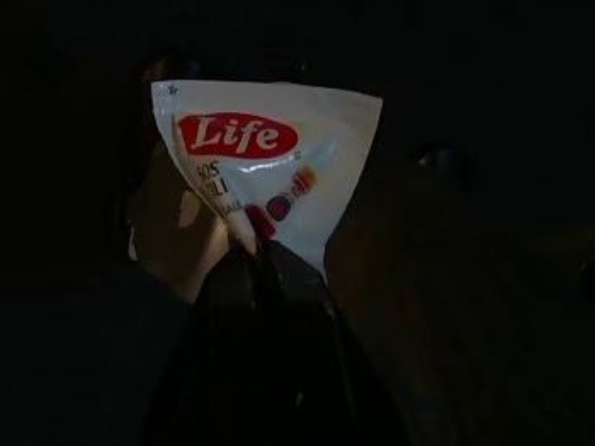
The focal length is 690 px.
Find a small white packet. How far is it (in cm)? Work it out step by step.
Location: (271, 154)
Edges: (156, 123), (353, 188)
Apparent size = √((353 − 156)² + (188 − 123)²) = 207 px
Physical size ≈ 3.8 cm
Distance from the camera = focal length × physical size ÷ apparent size = 690 × 3.8 ÷ 207 = 12.7 cm
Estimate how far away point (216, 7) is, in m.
0.560
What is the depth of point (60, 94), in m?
0.550
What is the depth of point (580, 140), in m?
0.644
